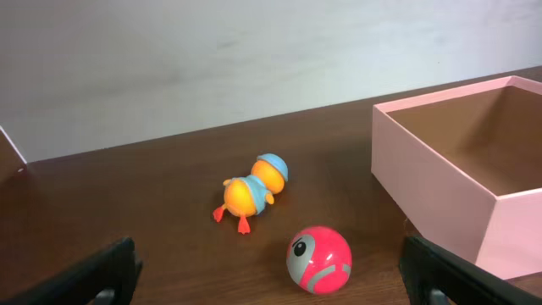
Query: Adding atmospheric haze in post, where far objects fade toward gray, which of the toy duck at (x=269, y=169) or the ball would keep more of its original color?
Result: The ball.
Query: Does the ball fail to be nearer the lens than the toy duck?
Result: No.
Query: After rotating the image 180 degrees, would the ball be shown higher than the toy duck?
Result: Yes.
